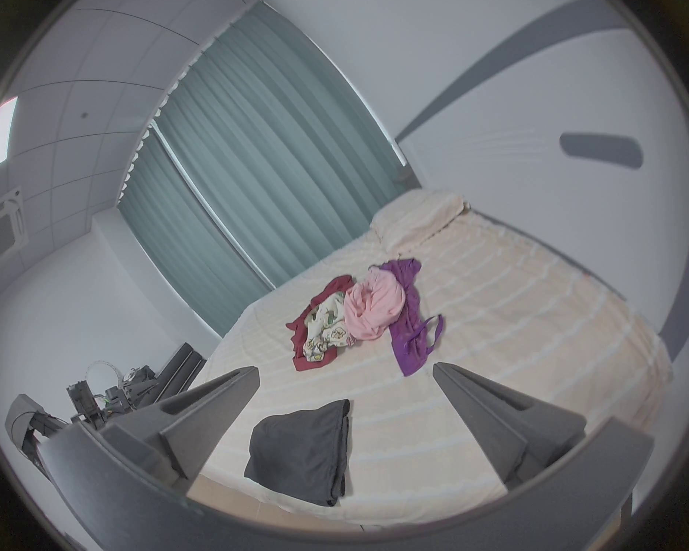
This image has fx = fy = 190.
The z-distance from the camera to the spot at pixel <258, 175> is 1.54 meters.
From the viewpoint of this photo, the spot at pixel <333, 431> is 0.33 meters away.
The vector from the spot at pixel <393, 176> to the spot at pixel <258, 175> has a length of 1.21 meters.
